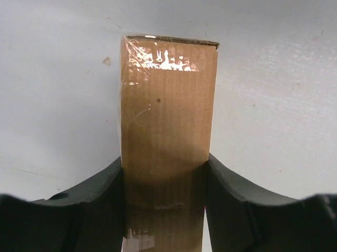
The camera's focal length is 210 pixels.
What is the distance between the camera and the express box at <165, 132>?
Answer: In this image, the depth of the express box at <165, 132> is roughly 11.1 cm.
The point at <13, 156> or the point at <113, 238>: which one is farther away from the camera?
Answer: Of the pair the point at <13, 156> and the point at <113, 238>, the one farther out is the point at <13, 156>.
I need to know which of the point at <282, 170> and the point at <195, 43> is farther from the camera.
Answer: Between the point at <282, 170> and the point at <195, 43>, the object deeper in the scene is the point at <282, 170>.
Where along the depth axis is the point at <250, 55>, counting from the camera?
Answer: The point at <250, 55> has a depth from the camera of 18.2 cm.
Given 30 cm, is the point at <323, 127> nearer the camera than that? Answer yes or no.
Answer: yes
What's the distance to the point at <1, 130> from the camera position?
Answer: From the look of it, the point at <1, 130> is 24.2 cm from the camera.
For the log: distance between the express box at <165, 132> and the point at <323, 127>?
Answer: The Euclidean distance from the express box at <165, 132> to the point at <323, 127> measures 15.4 cm.
